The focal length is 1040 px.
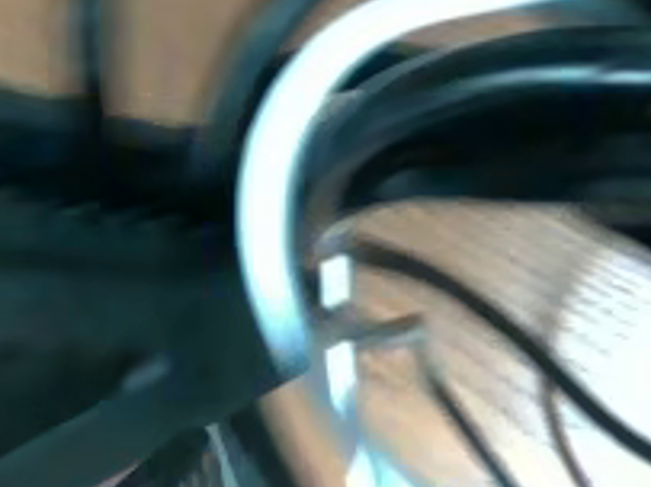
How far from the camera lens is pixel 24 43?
0.436 meters

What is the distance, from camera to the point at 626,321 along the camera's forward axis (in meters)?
0.270

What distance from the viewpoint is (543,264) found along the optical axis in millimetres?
284

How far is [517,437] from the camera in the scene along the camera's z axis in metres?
0.302

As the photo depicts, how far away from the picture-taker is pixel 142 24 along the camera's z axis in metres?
0.384

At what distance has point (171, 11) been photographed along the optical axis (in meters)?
0.371

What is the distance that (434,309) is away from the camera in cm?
31.4

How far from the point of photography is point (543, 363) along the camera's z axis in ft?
0.955
